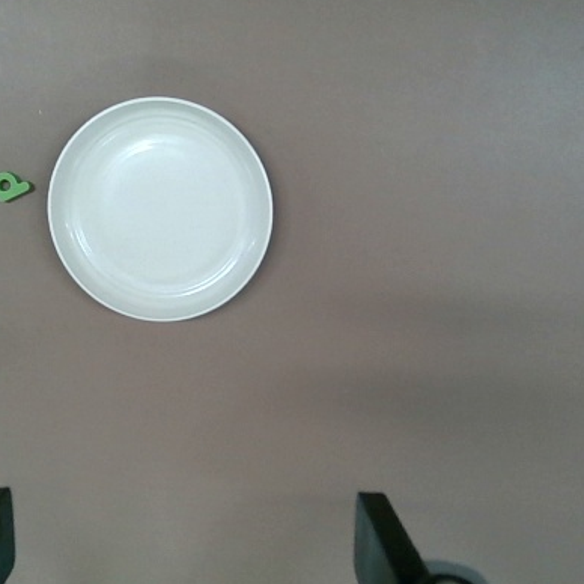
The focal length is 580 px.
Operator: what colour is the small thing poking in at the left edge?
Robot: it's green.
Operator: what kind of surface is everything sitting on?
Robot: it's a plain, smooth, brownish-grey surface.
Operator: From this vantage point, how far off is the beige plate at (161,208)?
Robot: 534 mm from the camera.
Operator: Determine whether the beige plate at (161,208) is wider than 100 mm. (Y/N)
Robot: Y
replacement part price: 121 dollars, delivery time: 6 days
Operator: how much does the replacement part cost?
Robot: the replacement part costs 121 dollars.
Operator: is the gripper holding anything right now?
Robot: no, the gripper isn't holding anything.
